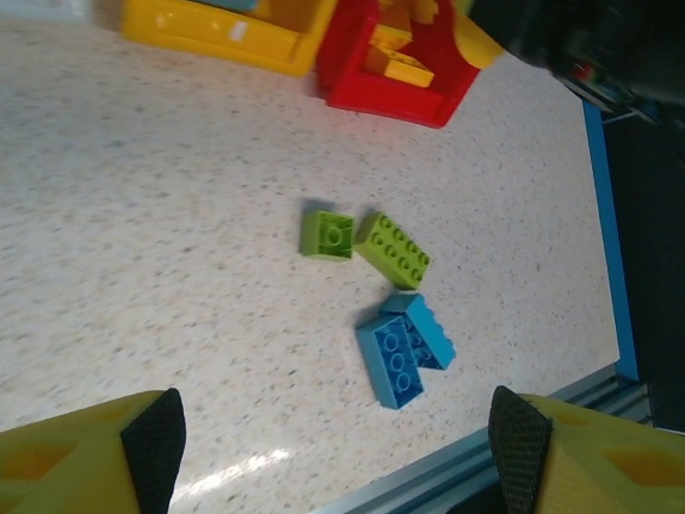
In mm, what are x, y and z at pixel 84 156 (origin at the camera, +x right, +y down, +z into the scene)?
(-146, -57, 257)

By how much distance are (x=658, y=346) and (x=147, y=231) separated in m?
0.658

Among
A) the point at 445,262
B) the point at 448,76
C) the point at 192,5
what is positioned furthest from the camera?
the point at 445,262

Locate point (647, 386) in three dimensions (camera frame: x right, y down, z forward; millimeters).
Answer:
(416, 178, 642)

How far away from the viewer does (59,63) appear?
0.829 ft

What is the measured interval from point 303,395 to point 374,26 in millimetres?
252

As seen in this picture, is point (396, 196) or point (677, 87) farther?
point (396, 196)

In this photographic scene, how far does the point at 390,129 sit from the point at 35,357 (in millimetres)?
306

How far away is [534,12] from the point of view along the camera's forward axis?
0.642 feet

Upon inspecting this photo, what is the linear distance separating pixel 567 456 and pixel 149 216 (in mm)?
261

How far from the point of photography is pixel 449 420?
0.410m

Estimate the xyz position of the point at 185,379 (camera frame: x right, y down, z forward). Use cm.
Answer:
(-9.5, 7.4, 28.0)

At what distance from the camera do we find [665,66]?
17.7 cm

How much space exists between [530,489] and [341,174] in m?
0.305

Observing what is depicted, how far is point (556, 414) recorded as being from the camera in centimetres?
7.8

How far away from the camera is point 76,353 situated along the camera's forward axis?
24.7cm

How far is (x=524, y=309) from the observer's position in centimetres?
49.2

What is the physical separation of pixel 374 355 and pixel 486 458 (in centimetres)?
18.9

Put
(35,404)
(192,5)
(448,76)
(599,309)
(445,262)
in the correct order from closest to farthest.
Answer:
(35,404), (192,5), (448,76), (445,262), (599,309)

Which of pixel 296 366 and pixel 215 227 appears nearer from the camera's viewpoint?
pixel 215 227

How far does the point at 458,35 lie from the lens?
0.785 feet

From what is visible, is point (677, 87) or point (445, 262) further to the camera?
point (445, 262)

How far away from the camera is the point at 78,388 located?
9.70 inches
